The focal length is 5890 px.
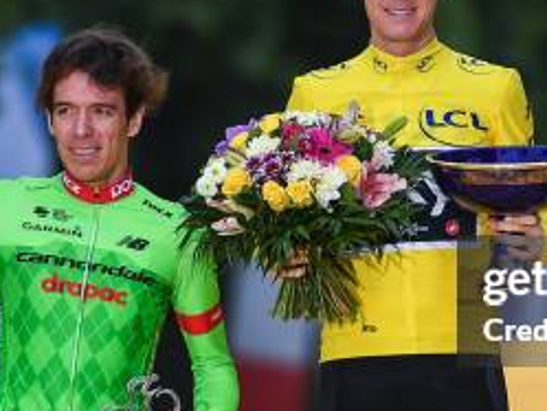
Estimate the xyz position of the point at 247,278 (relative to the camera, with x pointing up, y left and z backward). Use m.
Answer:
(-0.78, 0.28, -63.67)

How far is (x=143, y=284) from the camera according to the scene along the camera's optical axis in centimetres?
1659

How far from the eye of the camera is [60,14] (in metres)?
57.5

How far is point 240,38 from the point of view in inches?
2480

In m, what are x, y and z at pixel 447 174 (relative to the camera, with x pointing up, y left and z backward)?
(0.08, -0.48, -16.26)

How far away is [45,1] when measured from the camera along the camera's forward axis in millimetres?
56980

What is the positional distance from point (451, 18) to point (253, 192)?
56114 mm

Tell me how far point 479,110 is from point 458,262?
1.75ft

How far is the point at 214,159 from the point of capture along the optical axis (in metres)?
16.3

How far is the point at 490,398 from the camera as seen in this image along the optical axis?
55.3ft

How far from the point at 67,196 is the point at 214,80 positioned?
154ft

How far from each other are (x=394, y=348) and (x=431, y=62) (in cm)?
103

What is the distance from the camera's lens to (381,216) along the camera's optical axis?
53.5 feet

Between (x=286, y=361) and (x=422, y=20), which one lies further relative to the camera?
(x=286, y=361)

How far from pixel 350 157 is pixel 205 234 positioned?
495 millimetres

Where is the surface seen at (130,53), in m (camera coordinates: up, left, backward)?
(0.43, 0.40, -16.63)

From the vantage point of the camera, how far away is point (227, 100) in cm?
6394

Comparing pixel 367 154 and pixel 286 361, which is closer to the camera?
pixel 367 154

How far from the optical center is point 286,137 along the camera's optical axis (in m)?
16.4

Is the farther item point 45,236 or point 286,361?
point 286,361

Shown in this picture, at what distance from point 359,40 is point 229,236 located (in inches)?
1917
